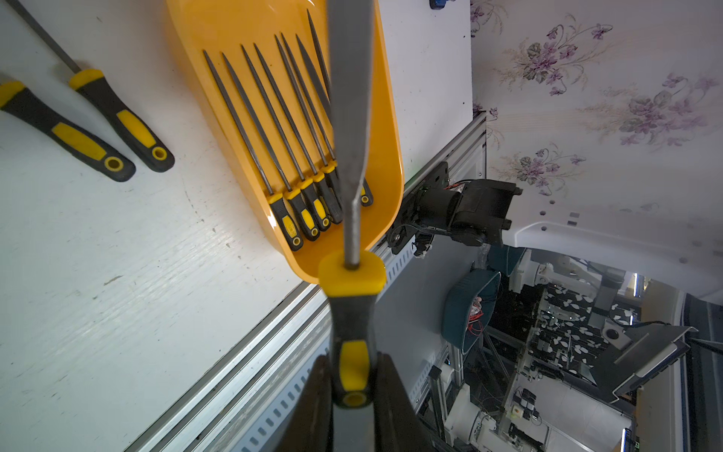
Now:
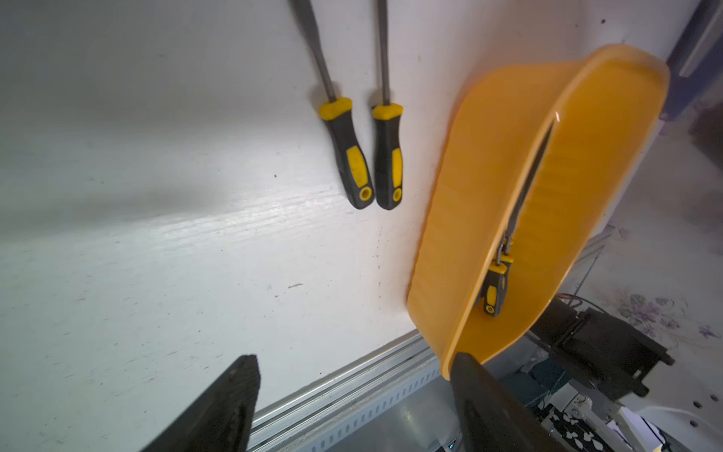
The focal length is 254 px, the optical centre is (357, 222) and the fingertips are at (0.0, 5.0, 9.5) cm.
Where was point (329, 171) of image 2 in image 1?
[66, 160]
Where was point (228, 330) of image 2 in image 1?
[53, 350]
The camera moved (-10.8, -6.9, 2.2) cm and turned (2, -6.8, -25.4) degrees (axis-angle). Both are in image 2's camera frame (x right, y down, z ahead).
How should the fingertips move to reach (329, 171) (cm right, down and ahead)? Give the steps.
Same point in image 1: (66, 160)
Lens distortion: small
With the camera's turn undone = (66, 160) rotated by (-2, 6.8, 25.4) degrees = (174, 77)
Parallax in x = 174 − 329 = -155 px
Pixels from centre = 174 − 357 = -183 px
Depth = (focal length × move right − pixels from centre × move ahead) / parallax = (254 × (-10.8) − (-183) × 2.2) / (-155) = (-2743.2 − (-402.6)) / (-155) = -2340.6 / (-155) = 15.1 cm
Right of the camera ≈ -1.7 cm
Down from the camera ≈ -2.8 cm
Offset = (right, down, depth) − fingertips = (-1.7, -2.8, 15.1) − (0.0, 5.0, 9.5) = (-1.7, -7.8, 5.6) cm
Would closing now pinch that exact spot? no
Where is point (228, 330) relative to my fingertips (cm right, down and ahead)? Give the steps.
Same point in image 1: (53, 350)
Lens distortion: small
With the camera's turn undone = (53, 350) rotated by (-2, 6.8, 25.4) degrees = (92, 223)
Parallax in x = 92 − 228 = -136 px
Pixels from centre = 92 − 357 = -265 px
Depth = (focal length × move right − pixels from centre × move ahead) / parallax = (254 × (-10.8) − (-265) × 2.2) / (-136) = (-2743.2 − (-583)) / (-136) = -2160.2 / (-136) = 15.9 cm
Right of the camera ≈ -8.1 cm
Down from the camera ≈ 6.4 cm
Offset = (right, down, depth) − fingertips = (-8.1, 6.4, 15.9) − (0.0, 5.0, 9.5) = (-8.1, 1.4, 6.4) cm
Would closing now pinch that exact spot? no
